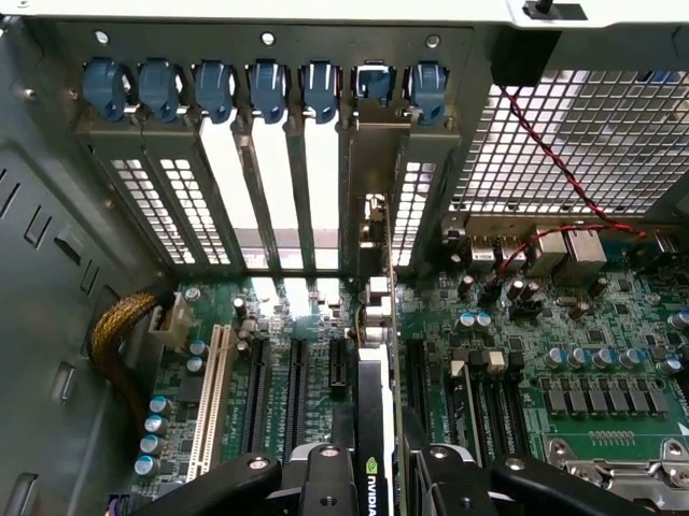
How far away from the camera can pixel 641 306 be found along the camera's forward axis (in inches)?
9.71

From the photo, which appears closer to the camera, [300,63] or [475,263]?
[300,63]

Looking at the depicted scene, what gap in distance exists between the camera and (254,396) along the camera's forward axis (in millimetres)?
217

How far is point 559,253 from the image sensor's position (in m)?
0.236

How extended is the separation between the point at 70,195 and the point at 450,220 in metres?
0.183

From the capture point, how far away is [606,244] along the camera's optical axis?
256mm

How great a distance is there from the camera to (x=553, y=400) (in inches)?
8.45

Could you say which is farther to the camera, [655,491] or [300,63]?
[655,491]

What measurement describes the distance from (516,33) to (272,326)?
7.02 inches

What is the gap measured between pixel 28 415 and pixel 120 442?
0.062 m

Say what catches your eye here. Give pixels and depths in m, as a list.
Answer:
- gpu (373, 414): 0.140 m
- blue clips (269, 86): 0.155 m

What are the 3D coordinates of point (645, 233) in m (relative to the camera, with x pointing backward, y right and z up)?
(-0.246, 0.177, 0.017)

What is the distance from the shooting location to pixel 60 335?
16.0 centimetres

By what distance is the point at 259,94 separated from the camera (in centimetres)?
15.6

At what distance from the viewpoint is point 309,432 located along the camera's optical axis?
0.208 meters

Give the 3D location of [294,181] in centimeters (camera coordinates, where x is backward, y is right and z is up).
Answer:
(-18.7, -2.2, 3.6)

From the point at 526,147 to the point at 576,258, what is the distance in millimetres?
76
